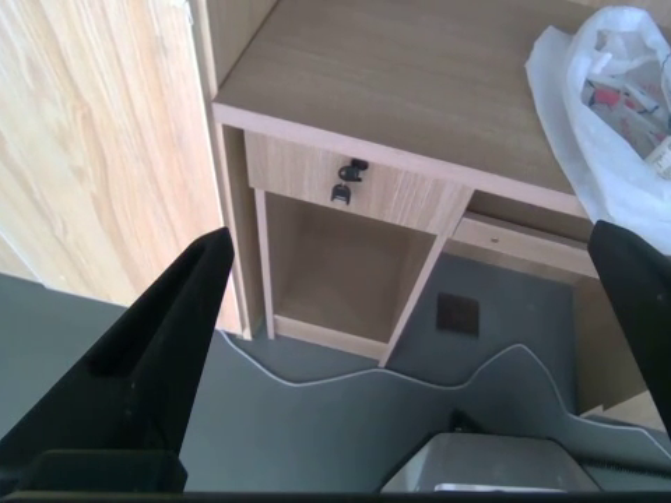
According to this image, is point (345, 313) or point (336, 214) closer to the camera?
point (345, 313)

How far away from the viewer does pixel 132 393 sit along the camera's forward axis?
80 mm

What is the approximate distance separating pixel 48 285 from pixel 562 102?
106.8 centimetres

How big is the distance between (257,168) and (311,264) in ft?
1.693

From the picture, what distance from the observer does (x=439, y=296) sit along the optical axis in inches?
47.29

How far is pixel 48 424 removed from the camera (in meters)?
0.075

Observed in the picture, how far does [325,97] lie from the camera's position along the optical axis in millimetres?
532

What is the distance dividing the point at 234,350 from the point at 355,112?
2.406ft

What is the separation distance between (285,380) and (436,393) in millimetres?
354

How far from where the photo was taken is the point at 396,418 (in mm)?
1020

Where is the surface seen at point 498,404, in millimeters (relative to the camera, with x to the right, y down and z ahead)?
(388, 364, 1052)

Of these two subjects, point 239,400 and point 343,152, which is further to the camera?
point 239,400

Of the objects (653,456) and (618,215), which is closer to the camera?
(618,215)

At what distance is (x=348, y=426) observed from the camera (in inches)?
39.55

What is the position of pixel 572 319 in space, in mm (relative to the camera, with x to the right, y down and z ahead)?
(647, 185, 1197)

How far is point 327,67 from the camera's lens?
1.847 ft

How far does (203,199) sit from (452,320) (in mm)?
753

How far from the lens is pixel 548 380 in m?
1.095

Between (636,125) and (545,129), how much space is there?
0.154 metres

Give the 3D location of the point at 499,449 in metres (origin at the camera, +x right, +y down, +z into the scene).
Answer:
(0.273, 0.328, 0.732)

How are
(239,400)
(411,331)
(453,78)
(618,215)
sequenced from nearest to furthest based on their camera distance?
(618,215), (453,78), (239,400), (411,331)

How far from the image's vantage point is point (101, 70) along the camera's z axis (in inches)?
20.21

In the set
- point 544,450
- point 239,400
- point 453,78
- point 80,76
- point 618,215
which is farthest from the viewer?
point 239,400
